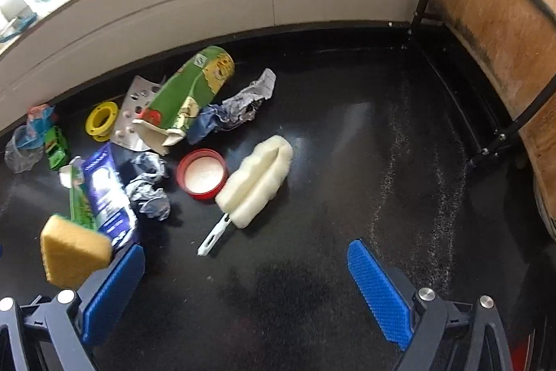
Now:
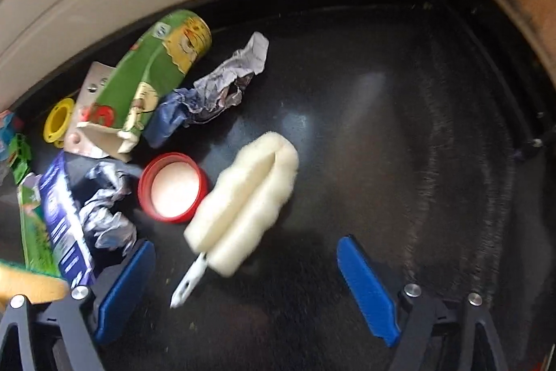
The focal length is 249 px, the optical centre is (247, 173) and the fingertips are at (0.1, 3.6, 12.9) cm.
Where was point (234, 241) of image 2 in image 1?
[249, 202]
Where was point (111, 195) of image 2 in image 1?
[155, 176]
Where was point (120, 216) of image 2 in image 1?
[161, 191]
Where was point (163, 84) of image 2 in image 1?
[201, 100]
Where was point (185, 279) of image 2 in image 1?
[210, 234]
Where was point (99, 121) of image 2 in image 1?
[149, 120]
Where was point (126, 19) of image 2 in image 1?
[166, 46]
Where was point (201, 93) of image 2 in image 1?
[228, 109]
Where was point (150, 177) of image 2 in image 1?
[185, 165]
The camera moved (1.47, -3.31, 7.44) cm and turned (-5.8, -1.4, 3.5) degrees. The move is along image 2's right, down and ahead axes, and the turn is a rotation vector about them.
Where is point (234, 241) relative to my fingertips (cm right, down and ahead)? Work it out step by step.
Match in image 1: (249, 202)
Lens distortion: small
Without the rotation = (249, 202) rotated by (5.8, 1.4, -3.5) degrees = (256, 176)
Parallax in y = 176 − 241 = -65 px
Pixels from centre = 176 − 173 = 3 px
Depth = (focal length × move down − pixels from centre × move ahead) / parallax = (249 × (-3.31) − 3 × 7.44) / (-65) = (-824.19 − 22.32) / (-65) = -846.51 / (-65) = 13.0 cm
Right of the camera = (x − centre x) × depth / focal length = (234 − 247) × 13.0 / 249 = -0.7 cm
Down from the camera = (y − centre y) × depth / focal length = (241 − 173) × 13.0 / 249 = 3.6 cm
From the fingertips = (right, down, depth) − fingertips = (-0.7, 3.6, 13.0) − (0.1, 3.6, 12.9) = (-0.8, 0.0, 0.1) cm
Between the fingers? yes
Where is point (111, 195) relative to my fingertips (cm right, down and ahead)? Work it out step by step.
Match in image 1: (155, 176)
Lens distortion: too large to triangulate
Depth ≈ 17.1 cm
Right of the camera ≈ -10.4 cm
Down from the camera ≈ 1.7 cm
From the fingertips = (right, down, depth) − fingertips = (-10.4, 1.7, 17.1) − (0.1, 3.6, 12.9) = (-10.5, -1.9, 4.2) cm
Between the fingers? no
